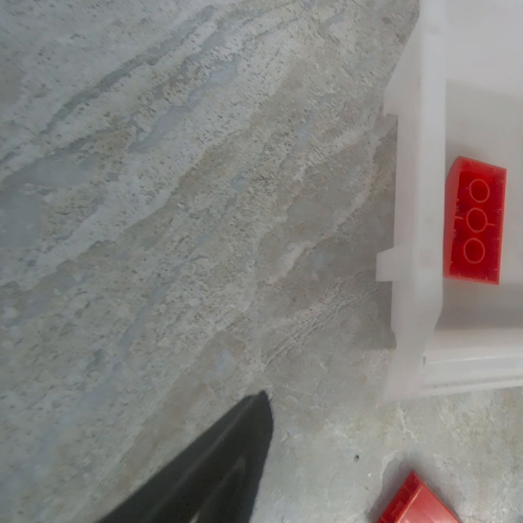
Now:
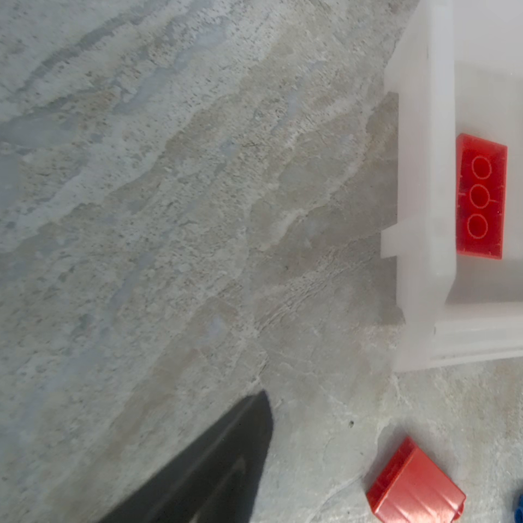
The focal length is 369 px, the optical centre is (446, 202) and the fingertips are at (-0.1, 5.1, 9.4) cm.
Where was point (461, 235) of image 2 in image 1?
[456, 260]
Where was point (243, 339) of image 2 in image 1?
[250, 373]
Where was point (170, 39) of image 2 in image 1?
[184, 78]
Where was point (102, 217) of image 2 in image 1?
[117, 253]
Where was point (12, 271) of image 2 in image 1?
[31, 308]
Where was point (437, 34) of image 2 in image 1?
[428, 61]
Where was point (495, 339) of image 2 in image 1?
[490, 369]
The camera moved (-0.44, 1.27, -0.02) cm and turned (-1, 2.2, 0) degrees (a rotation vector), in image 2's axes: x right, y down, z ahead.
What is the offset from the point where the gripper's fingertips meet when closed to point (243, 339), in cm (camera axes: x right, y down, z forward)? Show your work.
In image 1: (250, 373)
Lens distortion: small, but non-square pixels can throw off triangulation
Depth ≈ 17.2 cm
Right of the camera ≈ -9.5 cm
Down from the camera ≈ 6.0 cm
Offset = (right, down, depth) − fingertips = (-9.5, 6.0, 17.2) − (-0.1, 5.1, 9.4) = (-9.4, 0.9, 7.8) cm
Would the fingertips close on that exact spot? no
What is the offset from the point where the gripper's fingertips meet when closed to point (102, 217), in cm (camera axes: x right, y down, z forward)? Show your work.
In image 1: (117, 253)
Lens distortion: small
Without the rotation = (117, 253) rotated by (1, -2.2, 0) degrees = (91, 248)
Parallax in y = 248 − 217 = 31 px
Pixels from centre = 248 − 202 = 46 px
Depth = (focal length × move down − pixels from centre × move ahead) ÷ parallax = (369 × 1.27 − 46 × (-0.02)) ÷ 31 = (468.63 − (-0.92)) ÷ 31 = 469.55 ÷ 31 = 15.1 cm
Right of the camera = (x − centre x) × depth ÷ focal length = (102 − 446) × 15.1 ÷ 369 = -14.1 cm
Down from the camera = (y − centre y) × depth ÷ focal length = (217 − 202) × 15.1 ÷ 369 = 0.6 cm
Offset = (right, down, depth) − fingertips = (-14.1, 0.6, 15.1) − (-0.1, 5.1, 9.4) = (-14.0, -4.5, 5.7) cm
Would the fingertips close on that exact spot? no
